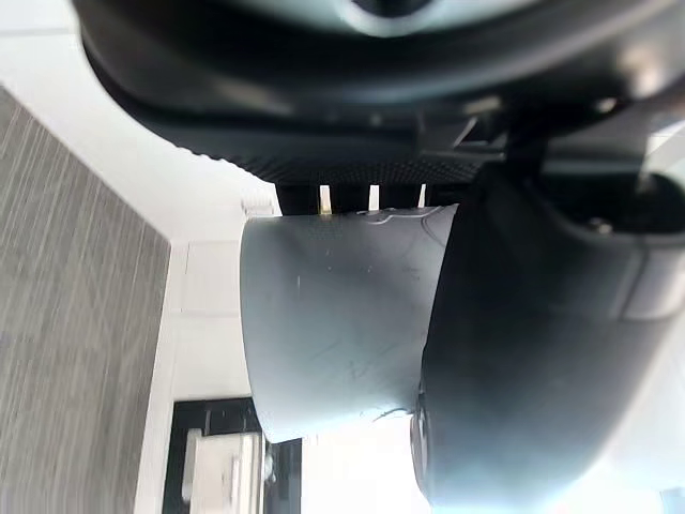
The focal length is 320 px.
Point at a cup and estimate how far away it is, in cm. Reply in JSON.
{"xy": [333, 322], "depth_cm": 7.9}
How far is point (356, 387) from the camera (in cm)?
7.9
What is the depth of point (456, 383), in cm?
6.2
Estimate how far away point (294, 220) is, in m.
0.097
